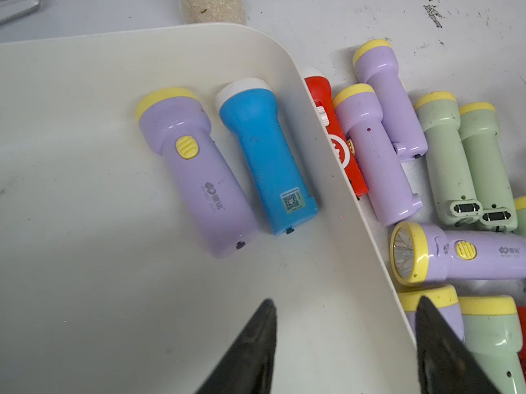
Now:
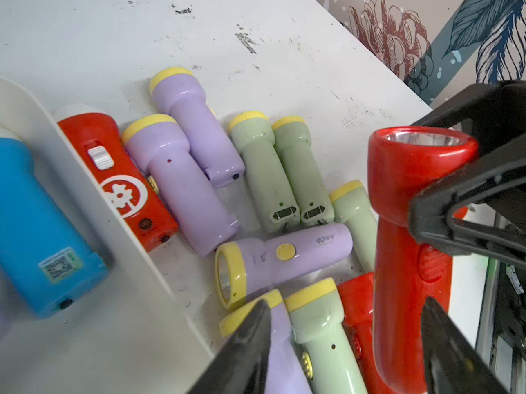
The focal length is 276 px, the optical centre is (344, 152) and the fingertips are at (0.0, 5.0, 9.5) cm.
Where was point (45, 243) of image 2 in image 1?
[284, 179]
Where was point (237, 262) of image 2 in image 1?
[422, 245]
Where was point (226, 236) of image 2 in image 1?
[408, 213]
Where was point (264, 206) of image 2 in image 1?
[444, 194]
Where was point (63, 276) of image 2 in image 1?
[293, 210]
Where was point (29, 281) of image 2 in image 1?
[273, 206]
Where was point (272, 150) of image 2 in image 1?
[458, 136]
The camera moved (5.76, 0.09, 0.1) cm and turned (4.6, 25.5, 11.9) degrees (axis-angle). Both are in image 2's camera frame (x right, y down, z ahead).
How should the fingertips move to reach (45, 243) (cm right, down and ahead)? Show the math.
In image 1: (284, 179)
Lens distortion: small
Without the rotation = (284, 179) rotated by (-4.6, -25.5, -11.9) degrees = (141, 241)
Disparity in x = 141 - 45 = 96 px
Pixels from centre = 141 - 344 = -203 px
Depth = (focal length * move right - pixels from centre * move ahead) / disparity = (276 * 5.76 - (-203) * 0.1) / 96 = (1589.76 - (-20.3)) / 96 = 1610.06 / 96 = 16.8 cm
Right of the camera: about -18.3 cm
Down from the camera: about 5.2 cm
From the fingertips = (right, down, depth) - fingertips = (-18.3, 5.2, 16.8) - (0.0, 5.0, 9.5) = (-18.3, 0.2, 7.3) cm
Is that point where the fingertips would close? no
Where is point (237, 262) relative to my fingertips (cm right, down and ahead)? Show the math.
In image 1: (422, 245)
Lens distortion: small
Without the rotation = (422, 245) rotated by (-4.6, -25.5, -11.9) degrees = (318, 261)
Disparity in x = 318 - 237 = 81 px
Pixels from centre = 318 - 344 = -26 px
Depth = (focal length * move right - pixels from centre * move ahead) / disparity = (276 * 5.76 - (-26) * 0.1) / 81 = (1589.76 - (-2.6)) / 81 = 1592.36 / 81 = 19.7 cm
Right of the camera: about -7.6 cm
Down from the camera: about 7.3 cm
From the fingertips = (right, down, depth) - fingertips = (-7.6, 7.3, 19.7) - (0.0, 5.0, 9.5) = (-7.6, 2.3, 10.2) cm
Is that point where the fingertips would close? no
